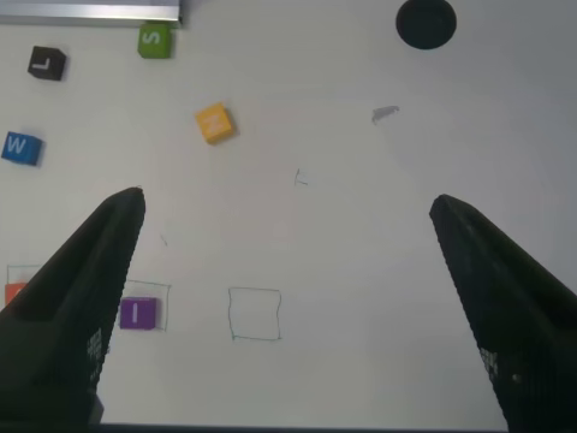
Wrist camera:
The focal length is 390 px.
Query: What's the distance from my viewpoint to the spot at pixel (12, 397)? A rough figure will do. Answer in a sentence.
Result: The spot at pixel (12, 397) sits about 6 centimeters away.
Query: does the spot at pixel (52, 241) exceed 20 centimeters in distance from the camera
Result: Yes
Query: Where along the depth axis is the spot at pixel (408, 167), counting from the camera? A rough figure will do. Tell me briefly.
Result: Around 39 centimeters.
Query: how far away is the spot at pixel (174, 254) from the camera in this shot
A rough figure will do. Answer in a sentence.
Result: It's 38 centimeters away.
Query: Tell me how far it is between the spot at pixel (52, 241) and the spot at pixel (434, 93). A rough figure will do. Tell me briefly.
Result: ~41 centimeters
